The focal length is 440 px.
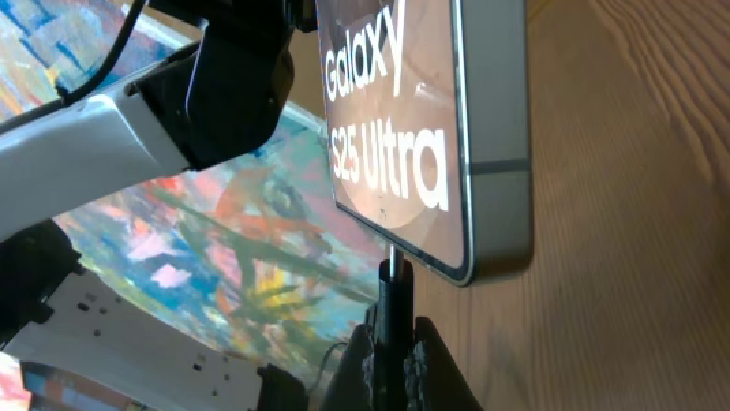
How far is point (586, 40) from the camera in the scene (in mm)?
510

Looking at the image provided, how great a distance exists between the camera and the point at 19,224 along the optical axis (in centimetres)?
27.8

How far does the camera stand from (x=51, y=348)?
1.099 ft

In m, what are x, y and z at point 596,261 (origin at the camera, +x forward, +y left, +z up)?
(0.352, -0.188, -0.045)

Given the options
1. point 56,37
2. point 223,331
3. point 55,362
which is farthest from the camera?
point 223,331

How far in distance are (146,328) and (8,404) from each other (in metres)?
2.943

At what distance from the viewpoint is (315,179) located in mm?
998

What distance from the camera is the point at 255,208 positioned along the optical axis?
3.605 ft

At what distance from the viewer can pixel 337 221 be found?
42.57 inches

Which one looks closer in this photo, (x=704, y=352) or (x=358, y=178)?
(x=358, y=178)

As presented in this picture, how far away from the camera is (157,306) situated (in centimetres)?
150.8

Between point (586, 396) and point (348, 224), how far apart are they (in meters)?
0.802

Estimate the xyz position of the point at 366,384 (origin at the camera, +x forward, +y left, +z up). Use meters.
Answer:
(0.069, 0.000, -0.027)

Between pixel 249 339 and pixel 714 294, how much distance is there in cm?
151.7

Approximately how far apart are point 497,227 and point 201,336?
5.716ft

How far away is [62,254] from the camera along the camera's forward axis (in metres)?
0.359

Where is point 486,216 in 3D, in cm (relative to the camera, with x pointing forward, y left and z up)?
(4.9, -1.4, -0.1)

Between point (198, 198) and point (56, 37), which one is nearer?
point (56, 37)

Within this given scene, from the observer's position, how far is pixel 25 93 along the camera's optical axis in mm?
951

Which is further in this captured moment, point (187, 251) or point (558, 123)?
point (187, 251)

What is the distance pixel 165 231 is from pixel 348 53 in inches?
49.43

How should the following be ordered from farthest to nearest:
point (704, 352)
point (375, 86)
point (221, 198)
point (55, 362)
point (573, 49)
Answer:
1. point (221, 198)
2. point (573, 49)
3. point (55, 362)
4. point (704, 352)
5. point (375, 86)

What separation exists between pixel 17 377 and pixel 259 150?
217.0 centimetres
